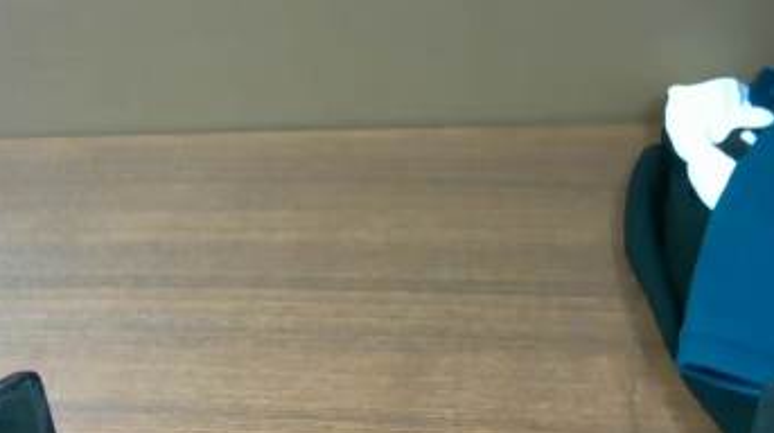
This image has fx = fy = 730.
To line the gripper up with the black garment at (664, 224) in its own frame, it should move 15.1 cm right and 16.4 cm down.
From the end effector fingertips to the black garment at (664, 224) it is 39.4 cm.
